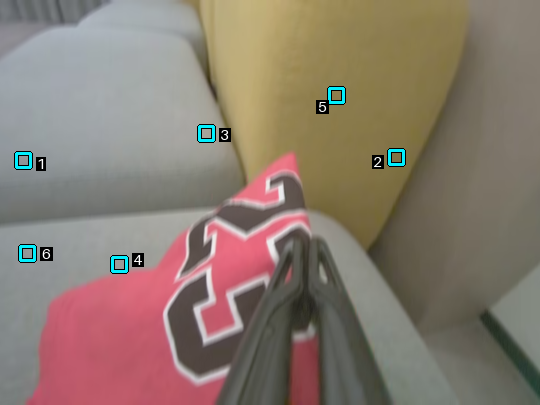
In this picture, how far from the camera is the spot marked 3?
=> approx. 57.3 cm
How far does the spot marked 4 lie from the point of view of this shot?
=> approx. 27.5 cm
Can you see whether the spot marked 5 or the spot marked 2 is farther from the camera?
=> the spot marked 2
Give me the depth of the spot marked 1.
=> approx. 44.5 cm
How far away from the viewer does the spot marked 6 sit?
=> approx. 28.3 cm
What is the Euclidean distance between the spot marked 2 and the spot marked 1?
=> approx. 58.2 cm
